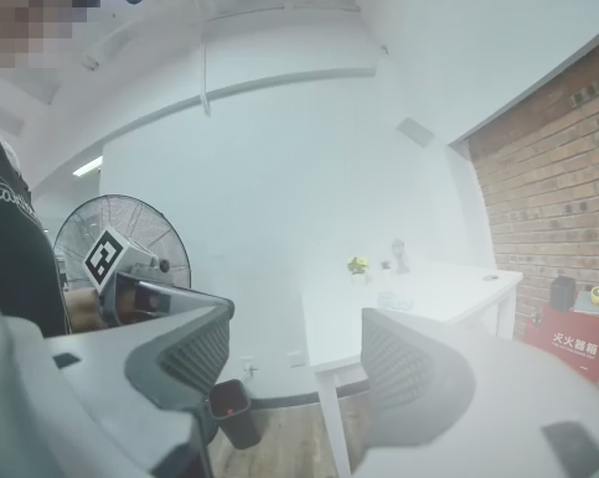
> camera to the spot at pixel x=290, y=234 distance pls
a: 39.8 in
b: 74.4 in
a
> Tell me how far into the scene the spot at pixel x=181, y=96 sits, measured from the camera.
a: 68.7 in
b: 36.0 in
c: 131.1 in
b
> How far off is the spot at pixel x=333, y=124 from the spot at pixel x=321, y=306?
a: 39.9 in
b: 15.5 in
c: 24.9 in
a
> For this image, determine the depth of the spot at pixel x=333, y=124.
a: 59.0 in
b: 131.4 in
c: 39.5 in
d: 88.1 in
c
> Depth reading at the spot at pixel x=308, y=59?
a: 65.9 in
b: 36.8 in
b
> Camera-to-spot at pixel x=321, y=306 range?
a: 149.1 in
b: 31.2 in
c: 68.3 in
b
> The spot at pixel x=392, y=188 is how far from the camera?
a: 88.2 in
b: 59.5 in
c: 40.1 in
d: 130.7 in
c
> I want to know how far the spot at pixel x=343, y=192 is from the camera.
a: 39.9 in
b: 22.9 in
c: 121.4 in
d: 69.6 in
a
